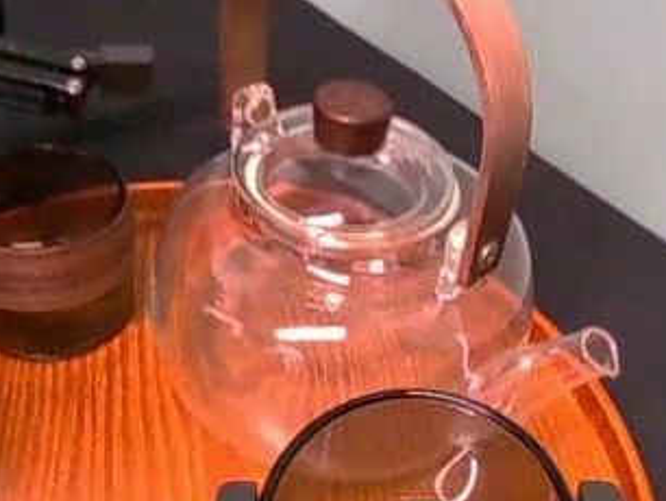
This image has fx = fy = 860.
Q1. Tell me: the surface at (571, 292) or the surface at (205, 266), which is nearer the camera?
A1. surface at (205, 266)

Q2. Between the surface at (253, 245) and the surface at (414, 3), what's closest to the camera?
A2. surface at (253, 245)

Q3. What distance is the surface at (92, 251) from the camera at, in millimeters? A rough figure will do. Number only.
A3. 324

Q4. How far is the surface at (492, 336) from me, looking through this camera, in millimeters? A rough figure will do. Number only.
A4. 283

